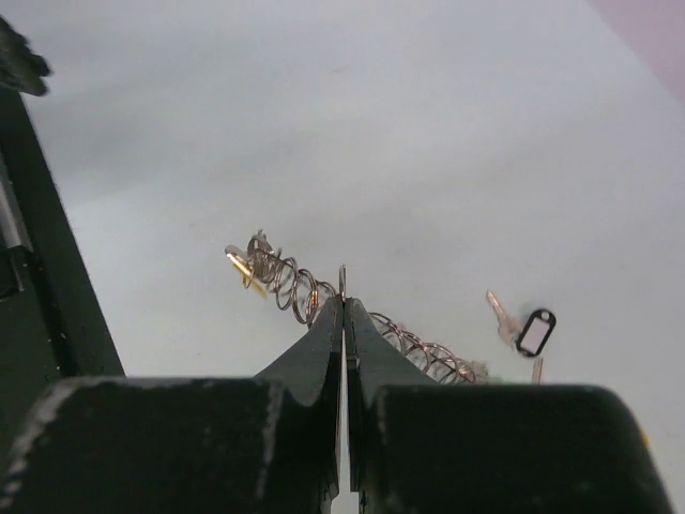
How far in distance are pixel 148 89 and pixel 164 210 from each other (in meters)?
0.145

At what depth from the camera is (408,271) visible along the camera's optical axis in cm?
39.8

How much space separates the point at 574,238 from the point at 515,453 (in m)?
0.463

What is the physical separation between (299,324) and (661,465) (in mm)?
340

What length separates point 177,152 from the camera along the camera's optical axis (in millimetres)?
413

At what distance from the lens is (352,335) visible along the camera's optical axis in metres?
0.107

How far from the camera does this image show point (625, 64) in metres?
0.535

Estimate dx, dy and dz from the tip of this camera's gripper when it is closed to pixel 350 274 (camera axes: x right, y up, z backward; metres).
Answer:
(0.004, 0.003, -0.241)

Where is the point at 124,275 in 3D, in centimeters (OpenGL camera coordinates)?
(-19.5, -1.4, -36.4)

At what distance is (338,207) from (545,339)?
0.226 metres

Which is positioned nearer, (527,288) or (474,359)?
(474,359)

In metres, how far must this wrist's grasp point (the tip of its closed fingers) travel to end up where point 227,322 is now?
0.237

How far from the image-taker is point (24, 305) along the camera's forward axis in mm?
341

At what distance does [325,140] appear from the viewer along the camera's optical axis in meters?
0.440

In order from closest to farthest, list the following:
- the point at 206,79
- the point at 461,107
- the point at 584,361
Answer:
the point at 584,361
the point at 206,79
the point at 461,107

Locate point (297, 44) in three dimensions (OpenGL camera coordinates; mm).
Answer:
(-58, 249, -482)

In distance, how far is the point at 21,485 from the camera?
30 mm

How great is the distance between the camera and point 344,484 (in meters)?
0.114

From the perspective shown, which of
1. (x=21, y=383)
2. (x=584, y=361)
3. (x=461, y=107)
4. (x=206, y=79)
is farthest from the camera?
(x=461, y=107)

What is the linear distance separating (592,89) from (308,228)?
402mm

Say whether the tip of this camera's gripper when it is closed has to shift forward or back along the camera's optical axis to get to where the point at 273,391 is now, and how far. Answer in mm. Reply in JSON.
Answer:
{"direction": "back", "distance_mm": 114}

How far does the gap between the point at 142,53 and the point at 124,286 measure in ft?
0.873

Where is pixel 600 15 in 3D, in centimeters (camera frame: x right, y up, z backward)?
(34.1, 32.9, -55.7)

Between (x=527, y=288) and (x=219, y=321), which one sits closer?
(x=219, y=321)

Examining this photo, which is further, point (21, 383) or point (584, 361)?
point (584, 361)

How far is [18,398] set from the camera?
0.318 meters

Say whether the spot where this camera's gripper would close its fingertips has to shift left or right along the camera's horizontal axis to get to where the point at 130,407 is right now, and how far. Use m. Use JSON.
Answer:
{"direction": "left", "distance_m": 0.016}
